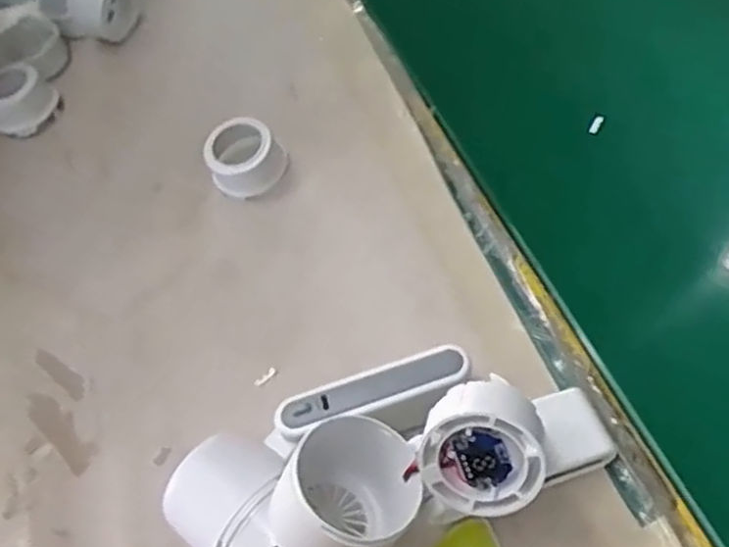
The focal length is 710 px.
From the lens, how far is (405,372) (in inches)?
14.65

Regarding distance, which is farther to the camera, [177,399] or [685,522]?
[177,399]

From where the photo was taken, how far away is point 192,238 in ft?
1.655

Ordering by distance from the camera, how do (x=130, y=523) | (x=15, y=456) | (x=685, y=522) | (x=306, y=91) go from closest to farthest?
1. (x=685, y=522)
2. (x=130, y=523)
3. (x=15, y=456)
4. (x=306, y=91)

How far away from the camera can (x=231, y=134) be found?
20.04 inches

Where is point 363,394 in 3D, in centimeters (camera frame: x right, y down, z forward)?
(0.0, 6.2, 37.0)

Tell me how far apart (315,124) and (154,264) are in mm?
150

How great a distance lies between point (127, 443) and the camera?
1.404ft

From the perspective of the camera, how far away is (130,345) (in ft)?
1.493

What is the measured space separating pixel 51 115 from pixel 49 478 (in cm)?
31.9

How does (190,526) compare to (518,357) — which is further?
(518,357)

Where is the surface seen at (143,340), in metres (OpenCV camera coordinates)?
(-0.134, 0.041, 0.453)

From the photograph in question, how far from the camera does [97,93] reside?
0.667 metres

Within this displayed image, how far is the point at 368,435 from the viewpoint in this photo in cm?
32.6

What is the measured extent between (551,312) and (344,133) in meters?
0.204

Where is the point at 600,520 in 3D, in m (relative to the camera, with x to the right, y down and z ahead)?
(0.118, 0.124, 0.350)

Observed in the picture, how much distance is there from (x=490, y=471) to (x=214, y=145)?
0.310 metres

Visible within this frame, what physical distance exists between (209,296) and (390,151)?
160 mm

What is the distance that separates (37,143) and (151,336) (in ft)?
0.868

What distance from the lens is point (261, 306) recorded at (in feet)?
1.476

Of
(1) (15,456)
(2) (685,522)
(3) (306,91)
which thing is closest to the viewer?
(2) (685,522)

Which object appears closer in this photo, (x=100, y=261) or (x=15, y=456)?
(x=15, y=456)

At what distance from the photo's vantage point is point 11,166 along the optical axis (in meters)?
0.612
